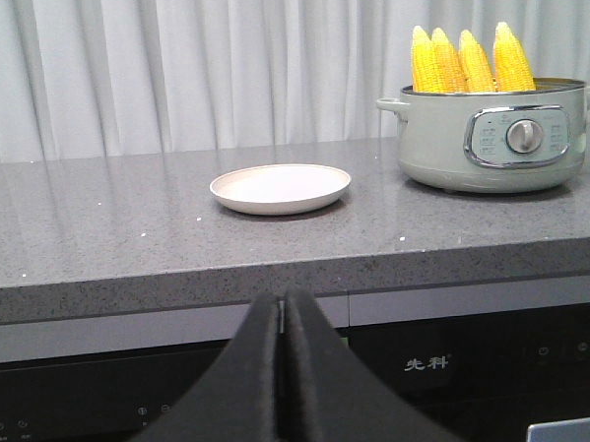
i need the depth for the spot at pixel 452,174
about 63.8 cm

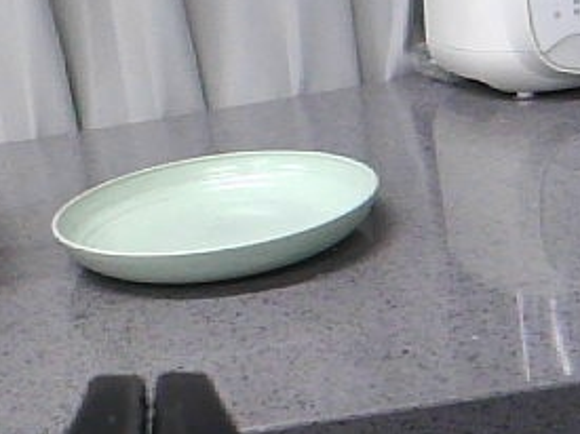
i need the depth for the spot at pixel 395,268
about 57.0 cm

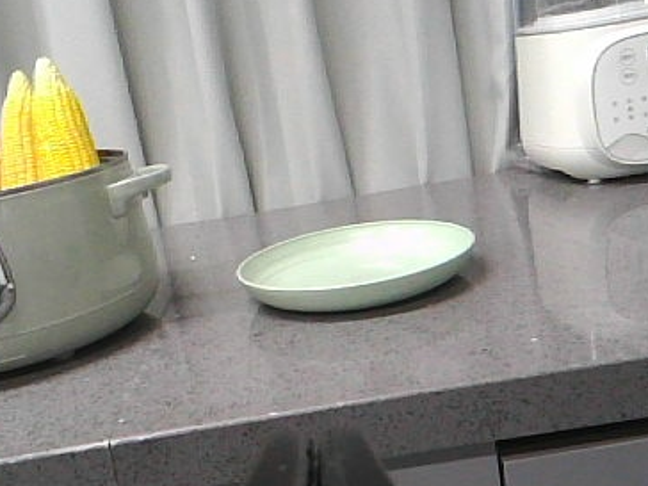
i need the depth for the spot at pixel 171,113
about 112.7 cm

